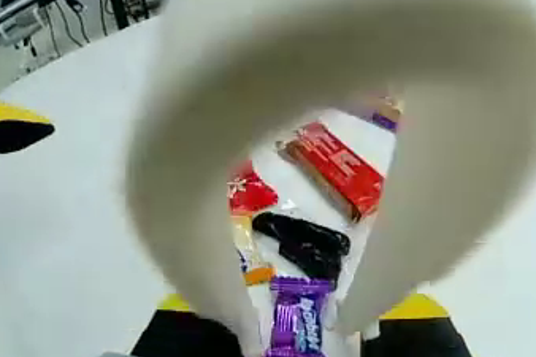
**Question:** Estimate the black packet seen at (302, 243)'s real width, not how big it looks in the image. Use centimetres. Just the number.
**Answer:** 2.1

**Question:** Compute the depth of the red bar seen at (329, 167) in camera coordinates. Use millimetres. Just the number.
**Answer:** 184

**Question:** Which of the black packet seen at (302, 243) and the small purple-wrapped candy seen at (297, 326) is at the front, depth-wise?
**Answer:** small purple-wrapped candy

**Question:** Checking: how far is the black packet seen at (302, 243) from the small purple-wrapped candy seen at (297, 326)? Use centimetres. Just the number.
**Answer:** 4.1

